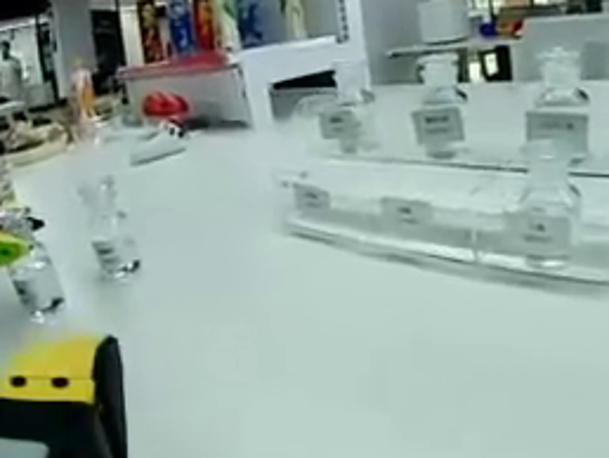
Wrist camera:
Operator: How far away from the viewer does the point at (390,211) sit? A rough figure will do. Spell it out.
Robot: forty-two centimetres
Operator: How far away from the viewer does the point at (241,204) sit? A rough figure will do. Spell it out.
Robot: sixty-three centimetres
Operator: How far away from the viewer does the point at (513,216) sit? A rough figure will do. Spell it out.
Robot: thirty-four centimetres
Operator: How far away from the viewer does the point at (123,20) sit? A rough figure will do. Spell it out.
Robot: six hundred sixty-seven centimetres
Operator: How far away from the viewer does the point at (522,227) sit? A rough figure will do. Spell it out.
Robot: thirty-three centimetres
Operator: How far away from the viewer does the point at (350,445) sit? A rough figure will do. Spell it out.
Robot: twenty-four centimetres
